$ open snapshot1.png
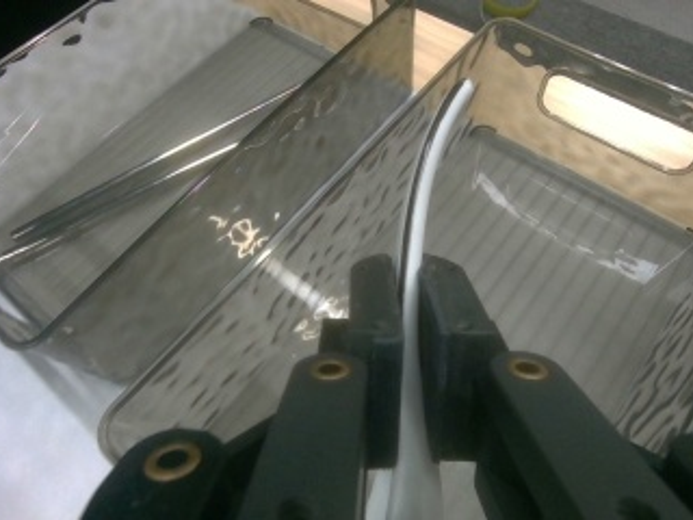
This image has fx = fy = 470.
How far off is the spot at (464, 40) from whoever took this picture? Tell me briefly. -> Close to 33.8 centimetres.
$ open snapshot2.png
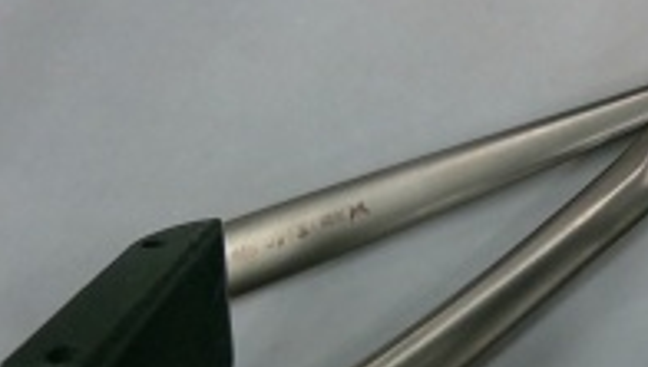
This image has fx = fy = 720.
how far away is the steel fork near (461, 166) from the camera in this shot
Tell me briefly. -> 12.7 centimetres.
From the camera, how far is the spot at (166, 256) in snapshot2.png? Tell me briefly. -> Estimated at 9.0 centimetres.
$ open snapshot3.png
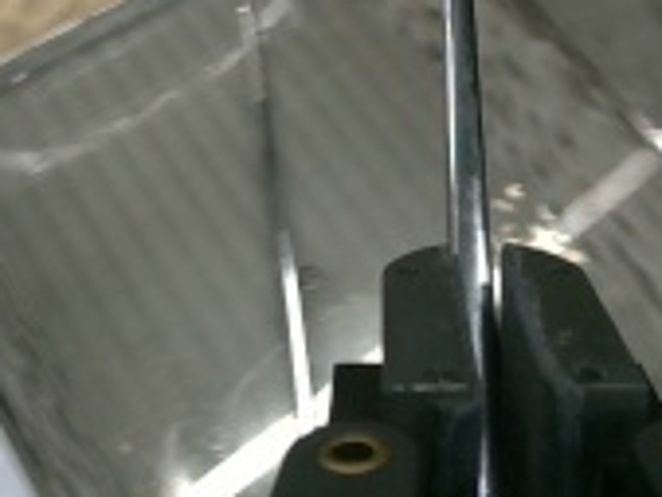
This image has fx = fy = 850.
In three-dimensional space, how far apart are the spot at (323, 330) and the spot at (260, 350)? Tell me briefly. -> approx 1.9 centimetres
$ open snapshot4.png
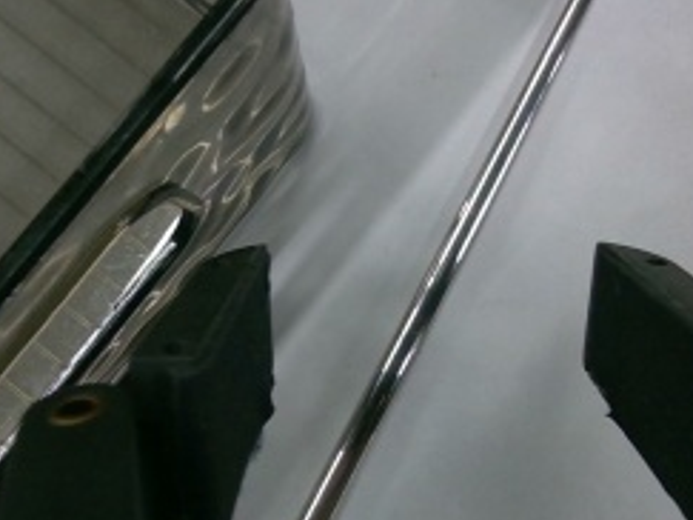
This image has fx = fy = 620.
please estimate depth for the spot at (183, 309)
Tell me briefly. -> Somewhere near 8.0 centimetres.
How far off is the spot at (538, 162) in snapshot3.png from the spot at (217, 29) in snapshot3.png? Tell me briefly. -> Estimated: 12.3 centimetres.
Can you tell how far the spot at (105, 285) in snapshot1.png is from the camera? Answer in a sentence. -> It's about 18.9 centimetres away.
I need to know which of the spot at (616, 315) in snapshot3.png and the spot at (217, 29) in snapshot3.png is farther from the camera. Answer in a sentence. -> The spot at (217, 29) in snapshot3.png is deeper.
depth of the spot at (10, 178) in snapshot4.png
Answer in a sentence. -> The depth is 14.2 centimetres.
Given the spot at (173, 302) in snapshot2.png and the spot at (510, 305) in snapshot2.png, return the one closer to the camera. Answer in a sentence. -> That's the spot at (173, 302) in snapshot2.png.
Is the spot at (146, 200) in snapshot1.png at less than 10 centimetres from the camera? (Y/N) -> N
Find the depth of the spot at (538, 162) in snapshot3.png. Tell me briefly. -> Roughly 25.1 centimetres from the viewpoint.
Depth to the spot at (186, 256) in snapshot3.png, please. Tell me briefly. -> Somewhere near 26.7 centimetres.
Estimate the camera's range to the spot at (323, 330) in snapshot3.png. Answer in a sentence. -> That's 25.4 centimetres.
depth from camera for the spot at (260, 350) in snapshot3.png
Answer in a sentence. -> I'd estimate 25.3 centimetres.
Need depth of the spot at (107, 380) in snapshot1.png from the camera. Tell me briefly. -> About 23.1 centimetres.
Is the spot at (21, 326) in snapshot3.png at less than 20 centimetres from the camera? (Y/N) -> N
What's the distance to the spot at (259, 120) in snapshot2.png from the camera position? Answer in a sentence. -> Its depth is about 13.3 centimetres.
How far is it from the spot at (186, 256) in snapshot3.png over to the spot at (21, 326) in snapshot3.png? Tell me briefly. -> 5.1 centimetres
